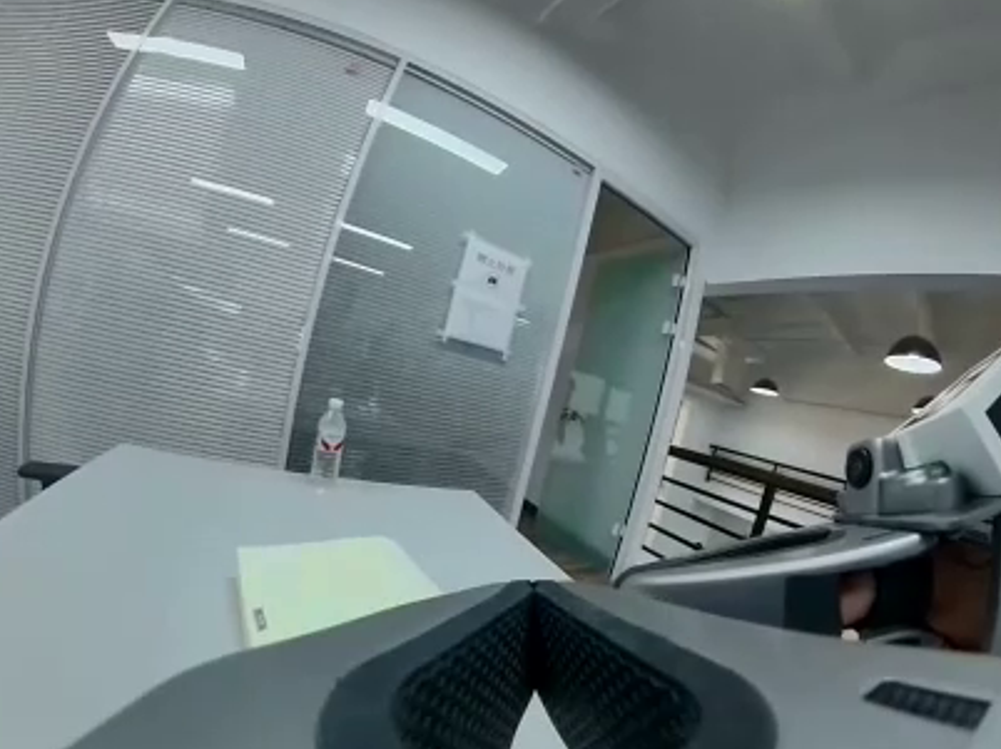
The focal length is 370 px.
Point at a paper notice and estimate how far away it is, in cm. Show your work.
Pixel: (484, 294)
Endpoints: (473, 346), (499, 250)
Apparent span = √((499 − 473)² + (346 − 250)²) = 99 px
Physical span ≈ 44.6 cm
Depth = focal length × physical span ÷ apparent span = 370 × 44.6 ÷ 99 = 166.7 cm
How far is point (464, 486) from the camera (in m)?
1.672
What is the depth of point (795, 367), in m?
3.520
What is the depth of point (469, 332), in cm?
157.4
